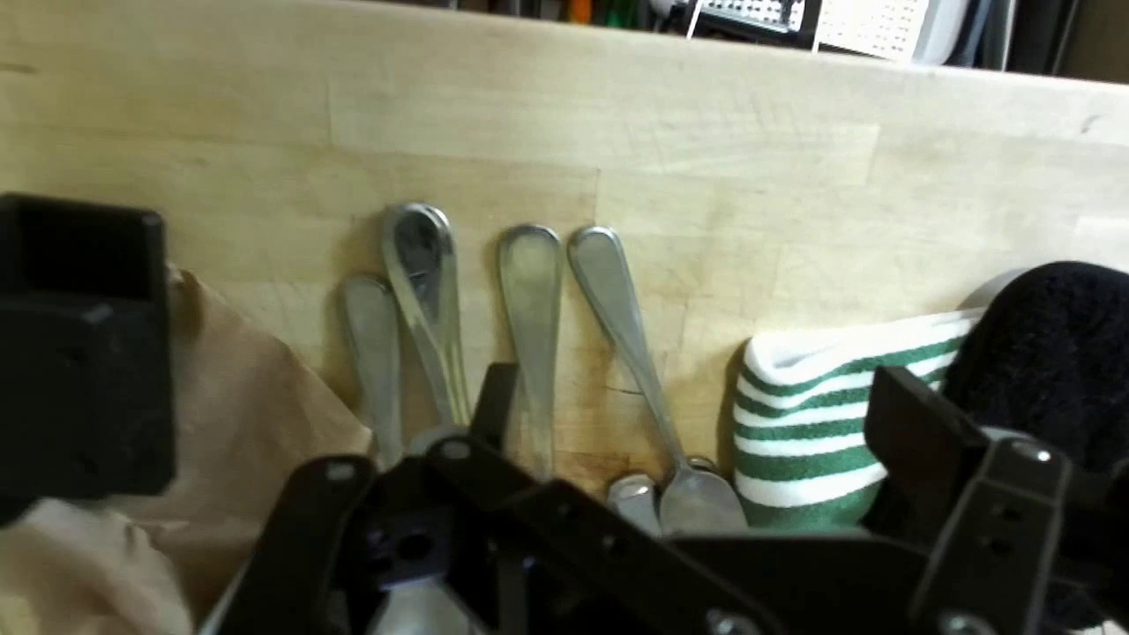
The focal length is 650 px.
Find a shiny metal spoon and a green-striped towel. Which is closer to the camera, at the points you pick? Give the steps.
Shiny metal spoon: pixel (417, 245), depth ≈ 22.5 cm
Green-striped towel: pixel (809, 470), depth ≈ 26.5 cm
Comparison: 22.5 < 26.5
Closer: shiny metal spoon
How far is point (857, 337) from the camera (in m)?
0.262
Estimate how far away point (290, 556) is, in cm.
8.8
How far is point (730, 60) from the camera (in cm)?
22.3
